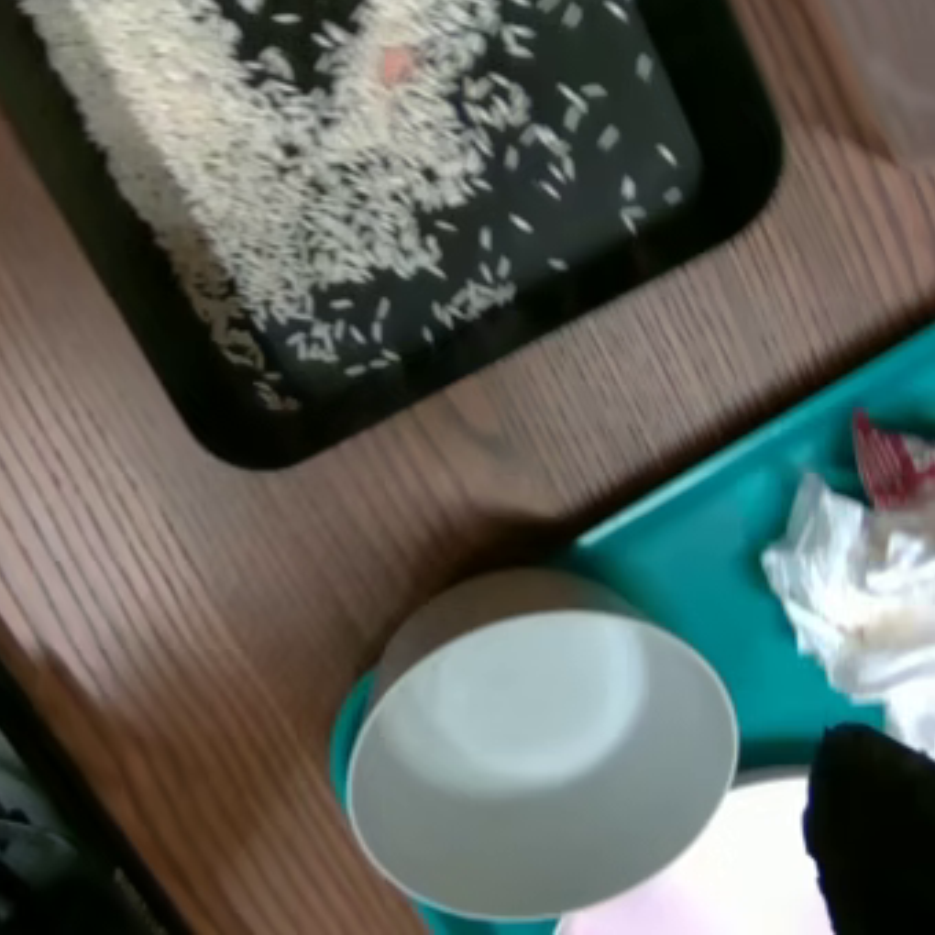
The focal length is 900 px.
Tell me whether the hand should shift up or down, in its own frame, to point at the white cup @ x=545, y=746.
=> down
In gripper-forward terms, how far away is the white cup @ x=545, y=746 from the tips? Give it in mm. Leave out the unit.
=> 172
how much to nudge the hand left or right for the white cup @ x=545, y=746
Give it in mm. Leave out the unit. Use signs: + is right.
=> +58
